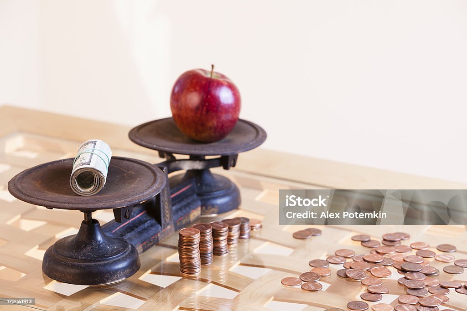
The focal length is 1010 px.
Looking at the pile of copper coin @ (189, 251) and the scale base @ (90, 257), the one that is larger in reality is the scale base.
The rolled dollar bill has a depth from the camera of 0.881 meters.
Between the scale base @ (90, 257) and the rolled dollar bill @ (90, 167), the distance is 0.086 meters.
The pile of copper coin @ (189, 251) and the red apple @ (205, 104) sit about 0.163 meters from each other.
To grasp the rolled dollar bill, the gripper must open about 0.031 meters.
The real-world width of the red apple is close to 0.076 meters.
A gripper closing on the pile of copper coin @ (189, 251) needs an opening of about 0.019 meters.
